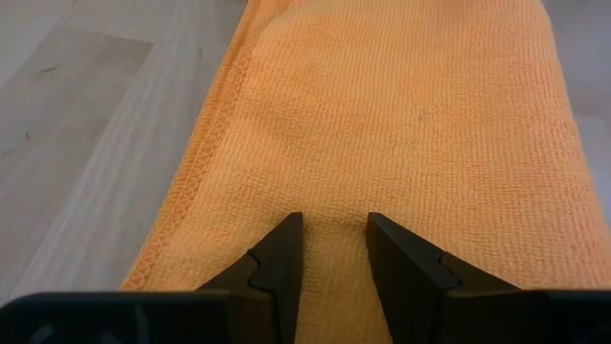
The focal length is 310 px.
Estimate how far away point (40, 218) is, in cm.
10.1
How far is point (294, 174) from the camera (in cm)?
11.3
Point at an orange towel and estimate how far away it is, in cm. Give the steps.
Location: (387, 109)
Opposite edges: (178, 171), (588, 171)
Span in the image = 588 - 178 = 410 px
Actual span ≈ 15.2 cm
Distance from the camera = focal length · actual span / span in the image = 310 · 15.2 / 410 = 11.5 cm
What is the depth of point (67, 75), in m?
0.128
